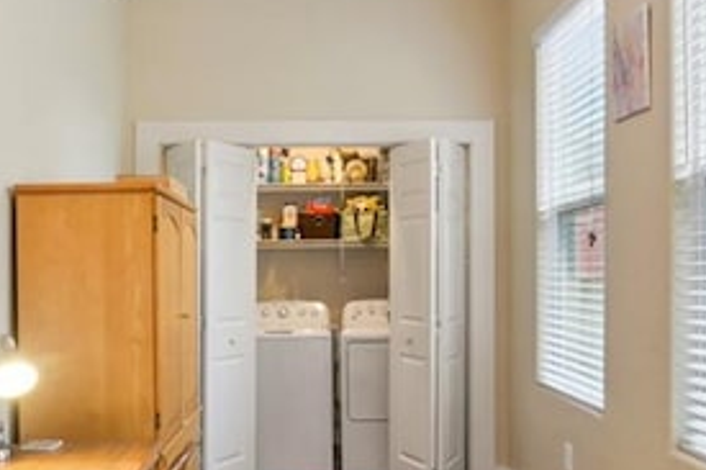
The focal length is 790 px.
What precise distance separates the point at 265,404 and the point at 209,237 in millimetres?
1136

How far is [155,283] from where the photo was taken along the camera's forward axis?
2.56m

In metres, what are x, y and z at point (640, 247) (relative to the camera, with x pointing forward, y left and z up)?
(2.70, -0.95, -0.05)

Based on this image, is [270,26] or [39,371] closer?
[39,371]

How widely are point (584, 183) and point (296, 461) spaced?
2.30 meters

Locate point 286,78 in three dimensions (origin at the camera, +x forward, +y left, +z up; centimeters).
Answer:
(437, 38, 85)

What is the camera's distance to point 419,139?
14.1ft

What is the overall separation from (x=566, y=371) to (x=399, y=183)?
54.0 inches

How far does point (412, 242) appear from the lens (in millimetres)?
4243

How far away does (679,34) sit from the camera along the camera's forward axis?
2.46m

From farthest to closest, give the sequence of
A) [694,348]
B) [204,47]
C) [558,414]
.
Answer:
[204,47] > [558,414] > [694,348]

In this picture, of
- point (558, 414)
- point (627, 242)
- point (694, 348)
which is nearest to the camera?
point (694, 348)

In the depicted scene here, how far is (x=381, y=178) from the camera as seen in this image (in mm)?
4992

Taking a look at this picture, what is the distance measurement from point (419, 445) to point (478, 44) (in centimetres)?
219

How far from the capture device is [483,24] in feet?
14.6

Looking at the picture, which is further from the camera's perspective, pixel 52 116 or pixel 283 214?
pixel 283 214

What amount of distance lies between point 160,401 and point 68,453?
411 mm

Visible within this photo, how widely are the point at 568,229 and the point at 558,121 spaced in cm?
51

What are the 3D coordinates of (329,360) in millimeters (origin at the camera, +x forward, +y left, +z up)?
(4582, 142, -735)

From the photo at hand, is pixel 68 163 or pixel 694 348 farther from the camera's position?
pixel 68 163

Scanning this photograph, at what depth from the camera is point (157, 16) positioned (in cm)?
436

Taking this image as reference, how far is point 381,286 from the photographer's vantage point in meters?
5.21

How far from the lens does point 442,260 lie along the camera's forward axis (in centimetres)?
414
